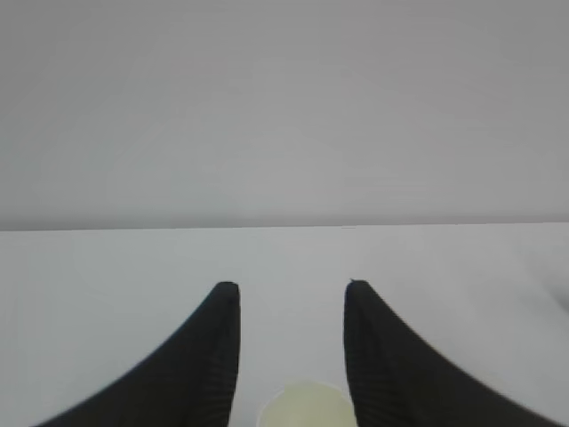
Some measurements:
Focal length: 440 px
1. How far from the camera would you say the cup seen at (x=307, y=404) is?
0.288 m
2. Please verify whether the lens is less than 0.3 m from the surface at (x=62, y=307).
nope
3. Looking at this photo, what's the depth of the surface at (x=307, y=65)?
0.485 m
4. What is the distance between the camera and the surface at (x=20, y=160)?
0.510 m
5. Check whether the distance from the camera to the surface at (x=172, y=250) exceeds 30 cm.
yep
